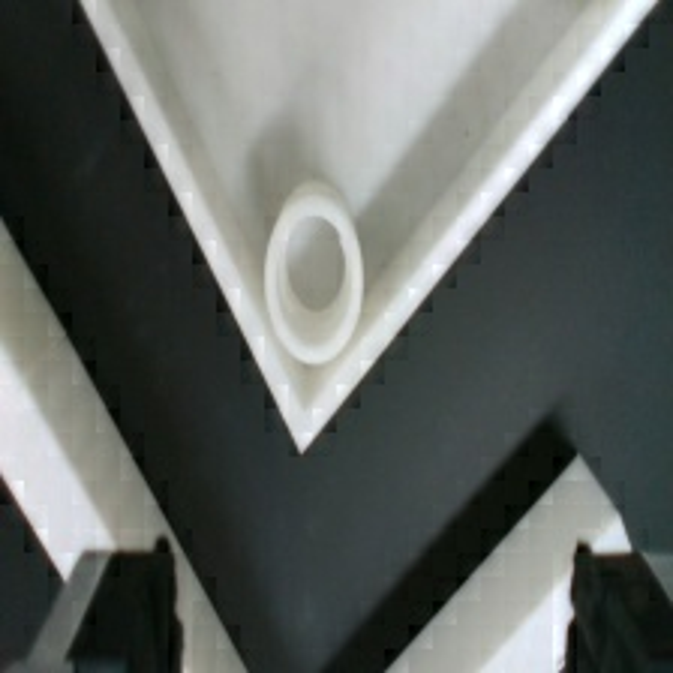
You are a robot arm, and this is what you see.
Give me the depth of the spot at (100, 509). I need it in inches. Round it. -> Around 7 inches
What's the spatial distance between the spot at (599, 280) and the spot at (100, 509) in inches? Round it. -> Around 8 inches
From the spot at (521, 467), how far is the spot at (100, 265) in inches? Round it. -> Around 7 inches
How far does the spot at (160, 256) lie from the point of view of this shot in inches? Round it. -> Around 7 inches
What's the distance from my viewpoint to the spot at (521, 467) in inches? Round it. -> Around 8 inches
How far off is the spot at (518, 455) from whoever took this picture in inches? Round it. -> Around 8 inches
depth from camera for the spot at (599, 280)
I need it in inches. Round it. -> Around 7 inches
